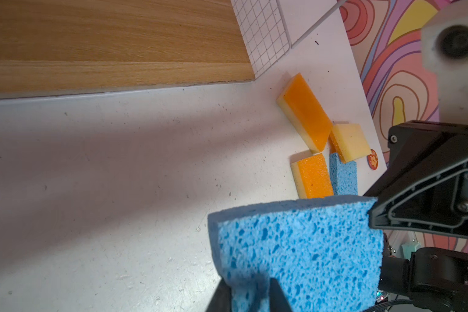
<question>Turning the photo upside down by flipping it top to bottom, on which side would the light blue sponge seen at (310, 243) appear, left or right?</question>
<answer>right</answer>
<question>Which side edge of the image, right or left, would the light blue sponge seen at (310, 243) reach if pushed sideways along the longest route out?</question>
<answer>left</answer>
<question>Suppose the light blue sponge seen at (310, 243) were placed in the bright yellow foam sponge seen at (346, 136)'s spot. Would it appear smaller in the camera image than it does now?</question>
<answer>yes</answer>
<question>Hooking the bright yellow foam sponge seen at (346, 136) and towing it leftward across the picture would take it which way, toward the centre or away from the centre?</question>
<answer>toward the centre</answer>
